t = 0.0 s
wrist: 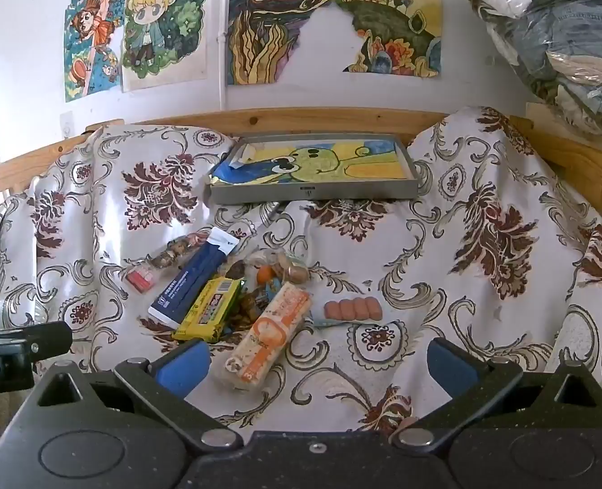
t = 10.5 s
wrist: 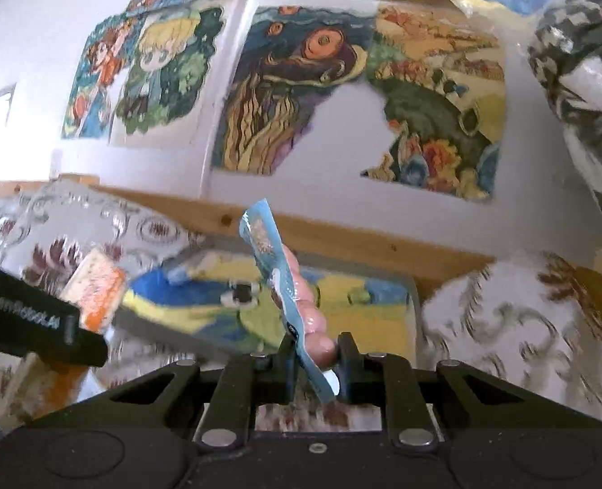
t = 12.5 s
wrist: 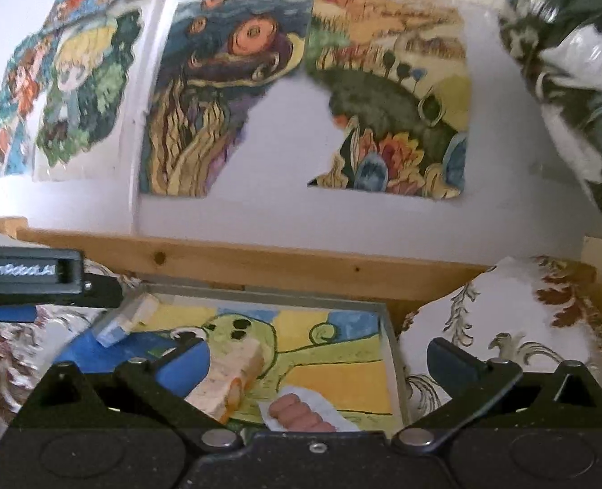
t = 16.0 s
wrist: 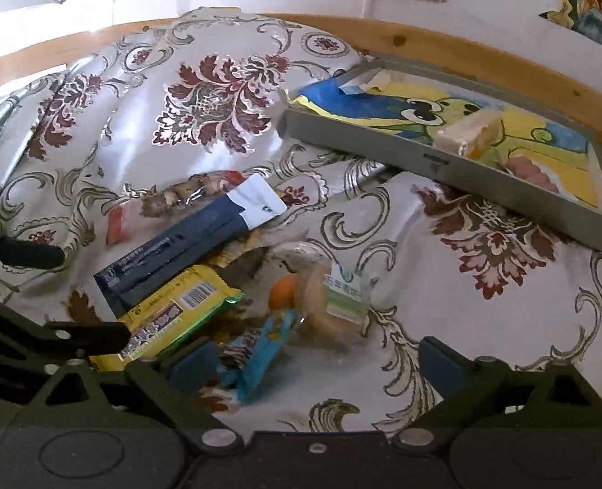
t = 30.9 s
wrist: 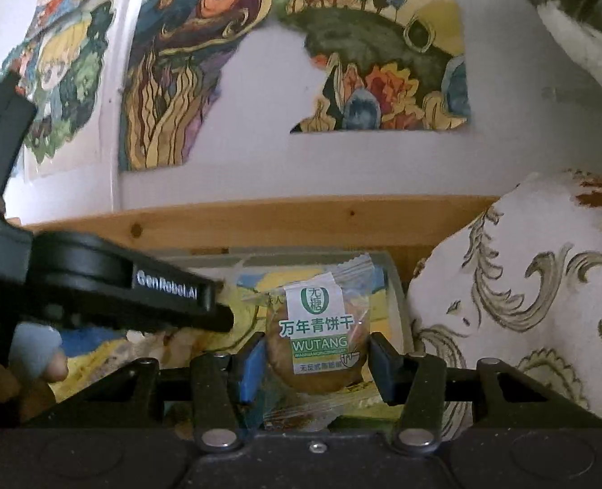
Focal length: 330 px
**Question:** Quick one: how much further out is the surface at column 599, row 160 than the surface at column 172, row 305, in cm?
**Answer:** 21.3

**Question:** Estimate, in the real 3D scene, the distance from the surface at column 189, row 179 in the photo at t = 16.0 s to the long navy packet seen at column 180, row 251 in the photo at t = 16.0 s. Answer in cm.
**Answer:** 11.0

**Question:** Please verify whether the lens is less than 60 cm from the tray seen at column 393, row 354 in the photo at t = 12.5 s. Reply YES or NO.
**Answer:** YES.

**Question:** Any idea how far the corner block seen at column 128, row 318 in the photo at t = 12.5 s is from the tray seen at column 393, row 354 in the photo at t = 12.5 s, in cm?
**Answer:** 33.8

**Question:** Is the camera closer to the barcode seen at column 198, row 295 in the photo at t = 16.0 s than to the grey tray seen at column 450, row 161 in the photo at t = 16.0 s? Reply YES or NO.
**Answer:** YES.

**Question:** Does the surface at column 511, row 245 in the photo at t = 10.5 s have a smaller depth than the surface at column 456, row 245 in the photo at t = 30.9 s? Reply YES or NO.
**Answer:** NO.

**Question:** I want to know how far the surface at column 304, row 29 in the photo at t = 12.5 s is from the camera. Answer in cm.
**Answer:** 46.1

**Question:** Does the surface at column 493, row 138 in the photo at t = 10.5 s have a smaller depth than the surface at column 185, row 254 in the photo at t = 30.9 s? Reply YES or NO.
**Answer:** NO.

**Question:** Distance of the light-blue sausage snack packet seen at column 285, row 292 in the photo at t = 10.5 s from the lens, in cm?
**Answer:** 12.1

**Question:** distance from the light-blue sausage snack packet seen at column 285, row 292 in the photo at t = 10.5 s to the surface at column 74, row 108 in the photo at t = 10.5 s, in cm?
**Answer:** 96.5

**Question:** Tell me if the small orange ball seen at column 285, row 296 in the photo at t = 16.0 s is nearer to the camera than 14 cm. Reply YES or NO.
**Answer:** NO.

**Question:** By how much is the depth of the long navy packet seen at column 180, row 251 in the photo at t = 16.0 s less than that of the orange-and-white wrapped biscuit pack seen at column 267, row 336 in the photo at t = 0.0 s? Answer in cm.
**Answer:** 5.3

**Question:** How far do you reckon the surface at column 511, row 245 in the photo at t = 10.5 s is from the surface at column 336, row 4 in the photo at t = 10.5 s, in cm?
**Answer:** 57.0

